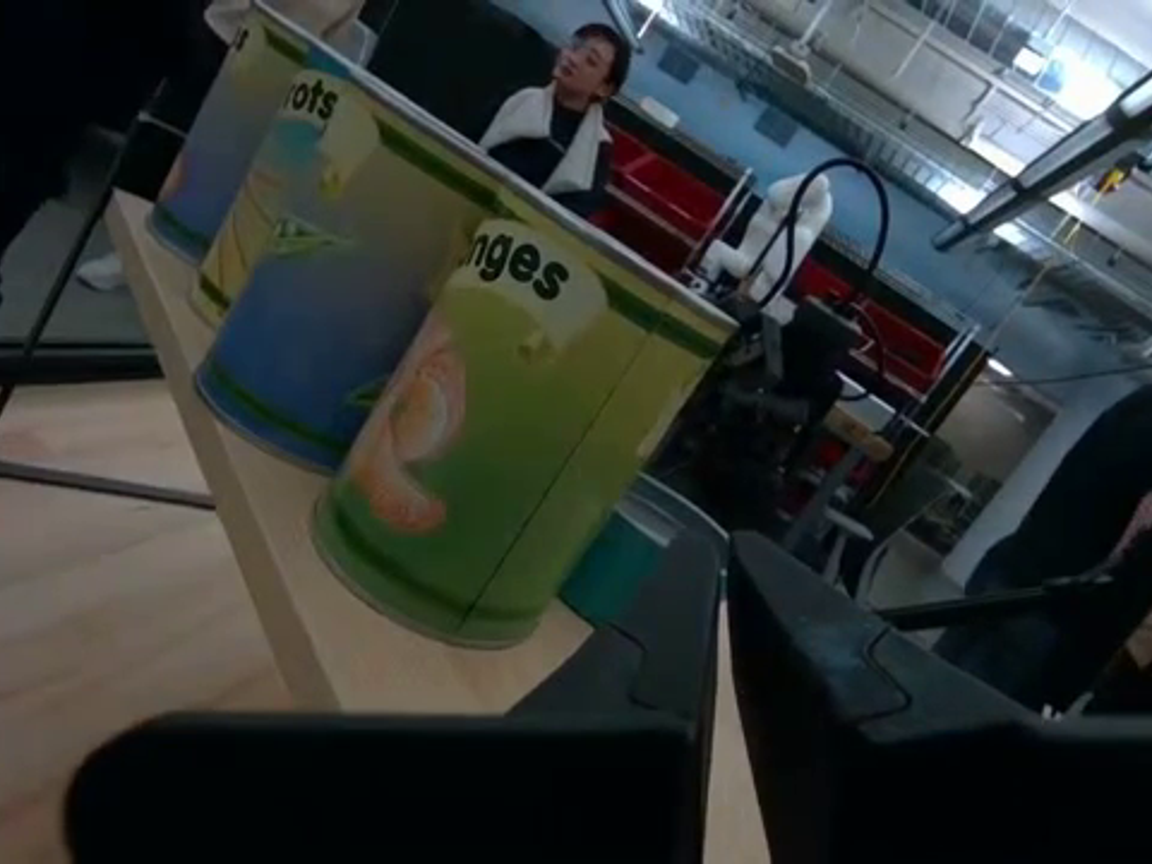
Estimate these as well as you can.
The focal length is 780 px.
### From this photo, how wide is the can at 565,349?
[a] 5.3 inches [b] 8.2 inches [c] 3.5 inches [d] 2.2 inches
d

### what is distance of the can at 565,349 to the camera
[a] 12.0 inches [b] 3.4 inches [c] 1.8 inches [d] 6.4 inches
d

